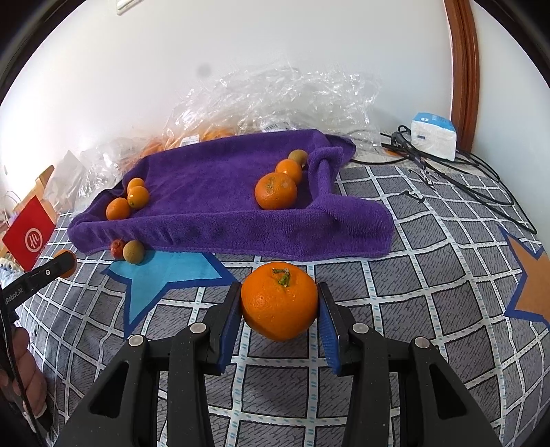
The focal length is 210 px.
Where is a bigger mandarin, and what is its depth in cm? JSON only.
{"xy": [279, 311], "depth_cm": 9.0}
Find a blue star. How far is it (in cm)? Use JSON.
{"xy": [161, 272], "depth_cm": 17.4}
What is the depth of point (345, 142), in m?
0.288
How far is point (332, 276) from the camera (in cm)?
15.1
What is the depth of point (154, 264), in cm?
18.3
